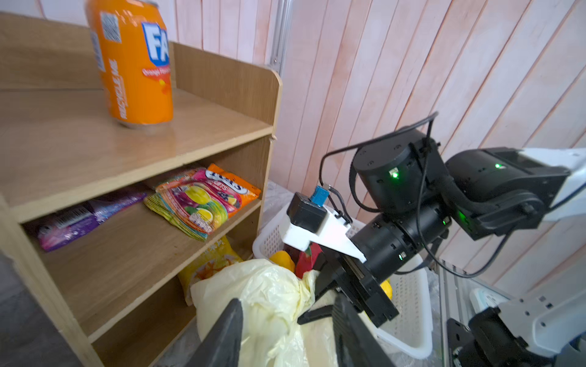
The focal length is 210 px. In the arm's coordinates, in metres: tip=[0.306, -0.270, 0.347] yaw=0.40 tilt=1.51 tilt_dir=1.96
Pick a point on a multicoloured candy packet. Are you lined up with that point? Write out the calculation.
Multicoloured candy packet: pixel (198, 198)
Where the gripper would land, going straight down: (280, 329)
Gap right in the picture ≈ -0.128 m
Gap up in the picture ≈ 0.243 m
Picture right, in the arm's axes = (cos(yaw), sin(yaw)) = (cos(0.40), sin(0.40)) = (0.921, 0.389)
Picture up, in the arm's axes = (-sin(yaw), cos(yaw)) = (-0.389, 0.921)
Move = gap right · picture right + gap up · picture up = -0.128 · (0.921, 0.389) + 0.243 · (-0.389, 0.921) = (-0.212, 0.174) m
Target = tip + move = (0.306, -0.270) + (-0.212, 0.174) = (0.094, -0.096) m
Length of the move = √((-0.212)² + 0.174²) = 0.274 m
Lined up (within 0.02 m)? 0.274 ≥ 0.02, so no
